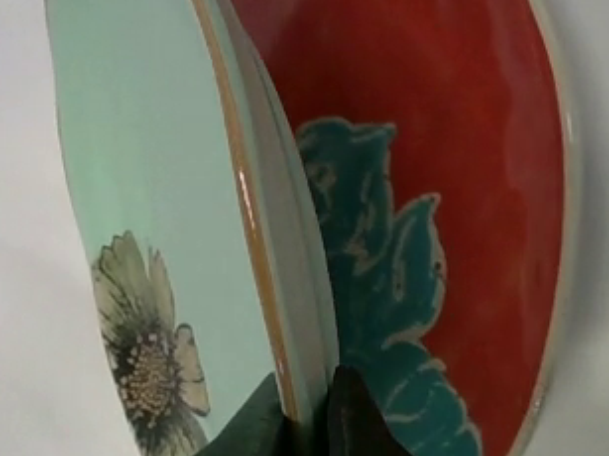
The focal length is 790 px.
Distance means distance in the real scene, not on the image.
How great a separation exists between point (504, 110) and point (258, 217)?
0.238 ft

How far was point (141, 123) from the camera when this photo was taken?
0.196m

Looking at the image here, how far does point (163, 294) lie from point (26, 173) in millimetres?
232

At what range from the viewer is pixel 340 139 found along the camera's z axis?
0.210m

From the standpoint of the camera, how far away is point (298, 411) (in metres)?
0.120

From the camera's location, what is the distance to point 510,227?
0.560 feet

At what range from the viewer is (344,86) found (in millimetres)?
208

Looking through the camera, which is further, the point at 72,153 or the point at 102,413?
the point at 102,413

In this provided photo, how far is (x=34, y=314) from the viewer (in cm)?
41.8

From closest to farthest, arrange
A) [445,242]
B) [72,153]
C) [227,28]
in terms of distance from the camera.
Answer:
[227,28] < [445,242] < [72,153]

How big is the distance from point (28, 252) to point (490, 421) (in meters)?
0.308

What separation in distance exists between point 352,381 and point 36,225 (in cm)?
31.3

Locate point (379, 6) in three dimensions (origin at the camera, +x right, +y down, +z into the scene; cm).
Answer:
(1.9, -5.4, 19.7)

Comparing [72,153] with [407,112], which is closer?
[407,112]

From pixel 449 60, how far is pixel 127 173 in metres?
0.088

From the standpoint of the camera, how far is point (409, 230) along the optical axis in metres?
0.193

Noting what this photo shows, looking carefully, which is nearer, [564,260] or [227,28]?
[227,28]

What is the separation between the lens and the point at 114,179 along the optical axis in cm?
22.0

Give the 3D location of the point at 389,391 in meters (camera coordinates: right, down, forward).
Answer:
(0.022, 0.042, 0.197)

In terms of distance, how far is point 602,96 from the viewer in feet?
0.555

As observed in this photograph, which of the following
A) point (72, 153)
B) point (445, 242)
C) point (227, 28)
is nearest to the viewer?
point (227, 28)

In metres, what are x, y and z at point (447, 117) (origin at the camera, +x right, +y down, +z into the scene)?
(0.033, -0.025, 0.182)

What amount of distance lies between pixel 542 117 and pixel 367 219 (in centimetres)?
5.6
